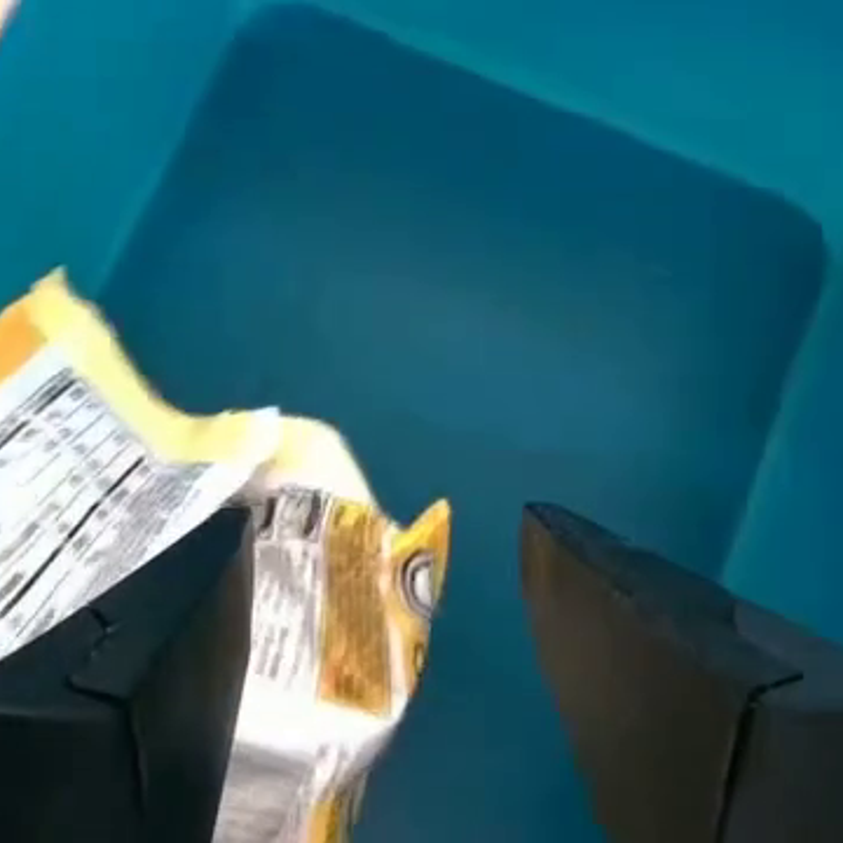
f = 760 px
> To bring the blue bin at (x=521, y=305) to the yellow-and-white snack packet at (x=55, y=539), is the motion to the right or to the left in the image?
left
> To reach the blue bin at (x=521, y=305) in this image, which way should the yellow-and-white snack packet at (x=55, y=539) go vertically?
up
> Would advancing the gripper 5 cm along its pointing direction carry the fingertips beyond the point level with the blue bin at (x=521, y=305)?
no
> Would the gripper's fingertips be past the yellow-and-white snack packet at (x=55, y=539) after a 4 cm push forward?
yes
